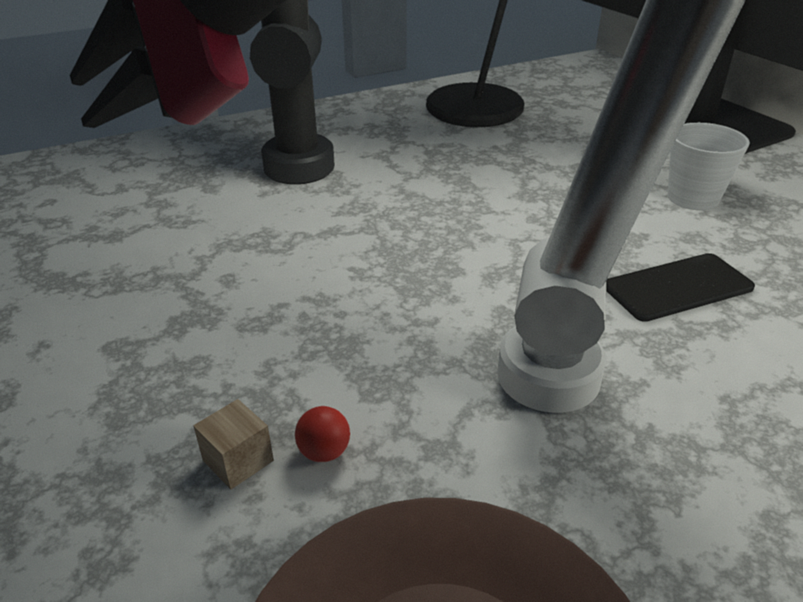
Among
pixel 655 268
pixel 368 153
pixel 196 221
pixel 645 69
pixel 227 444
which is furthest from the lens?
pixel 368 153

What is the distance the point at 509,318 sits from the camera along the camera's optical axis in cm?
67.0

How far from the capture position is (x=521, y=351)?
0.578m

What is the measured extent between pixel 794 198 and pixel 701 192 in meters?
0.138

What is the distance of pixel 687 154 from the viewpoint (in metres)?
0.795

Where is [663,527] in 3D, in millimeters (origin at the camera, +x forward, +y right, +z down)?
(483, 182, 157)

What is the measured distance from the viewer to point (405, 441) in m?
0.546

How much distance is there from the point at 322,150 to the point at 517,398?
46.4 cm

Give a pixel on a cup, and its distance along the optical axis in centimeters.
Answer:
[701,168], 79.4 centimeters

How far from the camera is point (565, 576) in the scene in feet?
1.425

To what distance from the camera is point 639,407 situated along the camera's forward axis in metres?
0.575

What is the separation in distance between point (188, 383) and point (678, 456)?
1.327 ft

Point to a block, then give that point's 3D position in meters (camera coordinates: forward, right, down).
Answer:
(234, 443), at (0.495, -0.119, 0.101)

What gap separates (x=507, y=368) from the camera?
56.9cm

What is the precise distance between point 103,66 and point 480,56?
353.7 centimetres

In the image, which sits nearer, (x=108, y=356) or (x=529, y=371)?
(x=529, y=371)

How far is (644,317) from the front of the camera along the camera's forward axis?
659mm

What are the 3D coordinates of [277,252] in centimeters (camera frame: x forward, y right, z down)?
(76.6, -13.6, -5.3)

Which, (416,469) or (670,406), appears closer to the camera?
(416,469)
